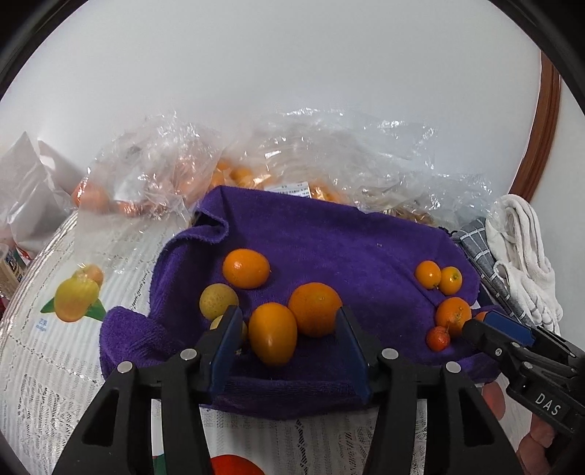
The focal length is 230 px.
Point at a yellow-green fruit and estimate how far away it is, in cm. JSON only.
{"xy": [218, 300], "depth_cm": 14.1}
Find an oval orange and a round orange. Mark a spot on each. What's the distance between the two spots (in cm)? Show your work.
Oval orange: at (272, 335), depth: about 12.2 cm
Round orange: at (315, 309), depth: about 14.4 cm
Difference in the image plane: about 2.8 cm
Depth difference = 14.4 - 12.2 = 2.2 cm
Total distance = sqrt(difference in the image plane^2 + depth difference^2) = sqrt(2.8^2 + 2.2^2) = 3.6 cm
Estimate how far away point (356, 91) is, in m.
0.262
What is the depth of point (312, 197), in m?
0.267
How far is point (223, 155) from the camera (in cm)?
26.3
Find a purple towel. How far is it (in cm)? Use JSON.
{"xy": [329, 238], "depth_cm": 25.5}
